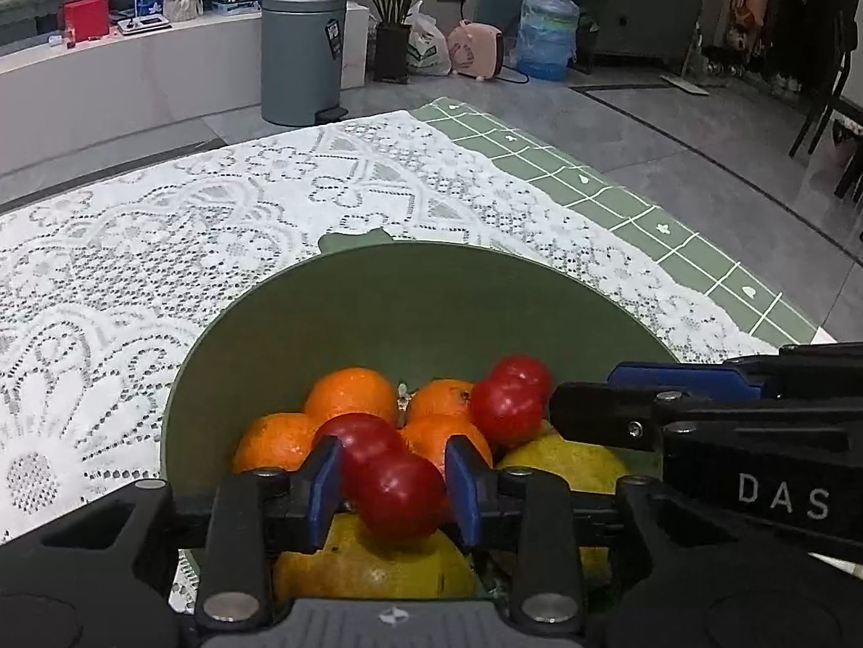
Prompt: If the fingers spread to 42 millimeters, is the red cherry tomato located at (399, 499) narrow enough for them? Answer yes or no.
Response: yes

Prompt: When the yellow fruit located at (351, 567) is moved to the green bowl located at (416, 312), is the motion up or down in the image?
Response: up

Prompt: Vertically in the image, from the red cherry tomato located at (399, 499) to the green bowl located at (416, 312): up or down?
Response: up

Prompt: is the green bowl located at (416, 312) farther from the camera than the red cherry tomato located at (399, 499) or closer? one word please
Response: farther

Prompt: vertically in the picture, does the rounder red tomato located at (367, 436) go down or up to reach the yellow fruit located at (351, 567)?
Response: down

